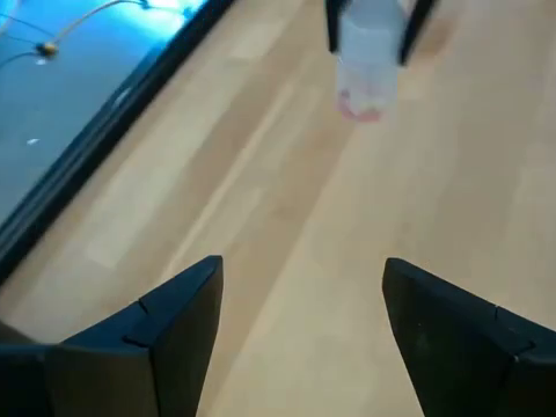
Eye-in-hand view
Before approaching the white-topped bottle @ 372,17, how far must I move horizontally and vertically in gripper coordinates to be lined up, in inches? The in-plane displacement from the gripper axis to the white-topped bottle @ 372,17 amounts to 1.6 inches right and 3.3 inches up.
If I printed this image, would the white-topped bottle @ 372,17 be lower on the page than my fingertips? No.
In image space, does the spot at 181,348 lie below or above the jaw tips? The spot at 181,348 appears below the jaw tips in the image.
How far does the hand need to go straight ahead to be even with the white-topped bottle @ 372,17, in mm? Along where the gripper points, the separation between its tips and the white-topped bottle @ 372,17 is 111 millimeters.
